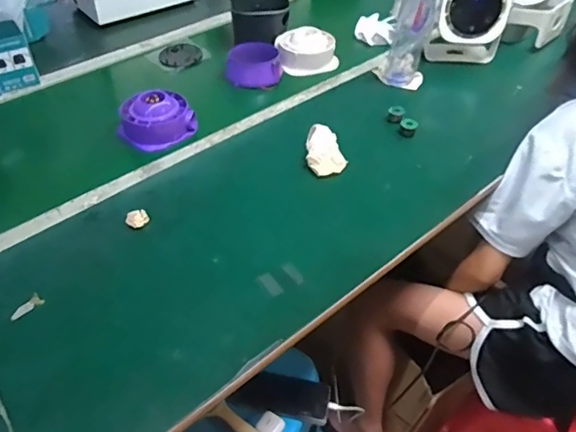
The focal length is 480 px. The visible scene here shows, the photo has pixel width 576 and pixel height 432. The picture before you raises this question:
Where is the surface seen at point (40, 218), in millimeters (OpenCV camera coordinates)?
(-408, 5, 760)

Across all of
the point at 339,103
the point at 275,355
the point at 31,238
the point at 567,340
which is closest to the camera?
the point at 275,355

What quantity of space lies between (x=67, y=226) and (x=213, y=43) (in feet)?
2.994

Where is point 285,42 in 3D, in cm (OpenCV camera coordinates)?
(-1.1, -41.1, 117.6)

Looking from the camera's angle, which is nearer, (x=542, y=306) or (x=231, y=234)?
(x=231, y=234)

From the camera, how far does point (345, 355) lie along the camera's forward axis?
1138 millimetres

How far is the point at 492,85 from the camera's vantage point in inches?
46.25

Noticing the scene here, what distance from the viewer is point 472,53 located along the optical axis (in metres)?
1.237

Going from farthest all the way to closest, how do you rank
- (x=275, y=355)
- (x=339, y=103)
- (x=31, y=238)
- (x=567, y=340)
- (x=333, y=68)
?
(x=333, y=68) > (x=339, y=103) > (x=567, y=340) > (x=31, y=238) > (x=275, y=355)

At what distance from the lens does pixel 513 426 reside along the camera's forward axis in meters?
0.933

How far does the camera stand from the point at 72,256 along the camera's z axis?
27.69 inches

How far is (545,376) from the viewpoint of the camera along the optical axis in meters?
0.861

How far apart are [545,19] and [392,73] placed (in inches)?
16.08

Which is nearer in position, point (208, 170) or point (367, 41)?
point (208, 170)

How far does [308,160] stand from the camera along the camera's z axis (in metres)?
0.869

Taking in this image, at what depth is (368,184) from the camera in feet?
2.783

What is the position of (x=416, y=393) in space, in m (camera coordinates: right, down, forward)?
(0.279, 0.391, 1.071)

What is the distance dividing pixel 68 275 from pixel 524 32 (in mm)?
1233

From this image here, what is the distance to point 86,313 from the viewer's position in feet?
2.068

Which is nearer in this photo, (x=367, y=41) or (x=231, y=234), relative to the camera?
(x=231, y=234)

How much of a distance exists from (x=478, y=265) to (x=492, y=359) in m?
0.176

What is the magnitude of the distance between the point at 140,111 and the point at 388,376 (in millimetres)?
823

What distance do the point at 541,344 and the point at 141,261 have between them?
0.668 meters
